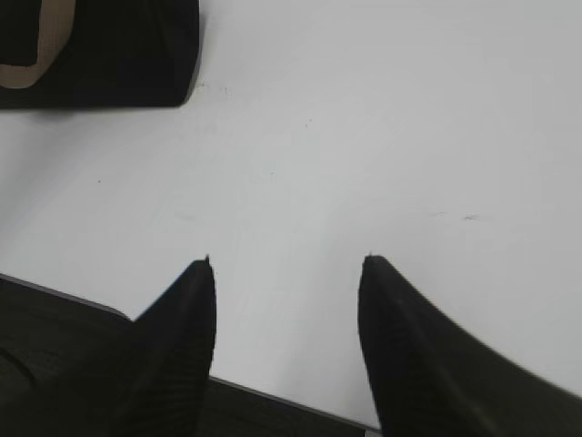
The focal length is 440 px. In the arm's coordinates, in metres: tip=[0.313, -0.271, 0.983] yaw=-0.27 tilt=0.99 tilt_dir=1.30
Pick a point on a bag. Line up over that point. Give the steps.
Bag: at (119, 55)
Spot straight below the gripper: (284, 409)
Offset right in the image ≈ -0.142 m
Offset up in the image ≈ 0.276 m
Image right, in the arm's axes = (cos(yaw), sin(yaw)) = (cos(-0.27), sin(-0.27)) = (0.964, -0.267)
Image up, in the arm's axes = (-sin(yaw), cos(yaw)) = (0.267, 0.964)
Move = offset right * image right + offset up * image up = -0.142 * (0.964, -0.267) + 0.276 * (0.267, 0.964) = (-0.063, 0.304) m
New position = tip + move = (0.313, -0.271) + (-0.063, 0.304) = (0.250, 0.033) m
Length of the move = sqrt((-0.063)^2 + 0.304^2) = 0.310 m
Lined up before the move (within 0.02 m)? 0.310 >= 0.02, so no
